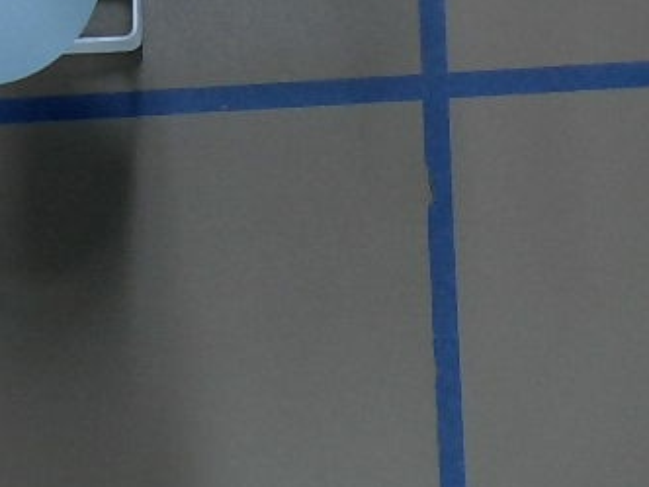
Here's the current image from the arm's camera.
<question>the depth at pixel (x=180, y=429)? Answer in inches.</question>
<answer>I'd estimate 13.6 in.</answer>
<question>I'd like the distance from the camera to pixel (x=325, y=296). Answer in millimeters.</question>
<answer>Roughly 353 mm from the viewpoint.</answer>
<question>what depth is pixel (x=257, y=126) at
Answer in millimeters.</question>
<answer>Looks like 354 mm.</answer>
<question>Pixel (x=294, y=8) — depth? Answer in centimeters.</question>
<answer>About 35.7 cm from the camera.</answer>
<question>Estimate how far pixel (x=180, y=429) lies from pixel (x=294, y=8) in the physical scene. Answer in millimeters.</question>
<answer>Somewhere around 169 mm.</answer>
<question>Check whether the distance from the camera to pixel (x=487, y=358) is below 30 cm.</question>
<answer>no</answer>
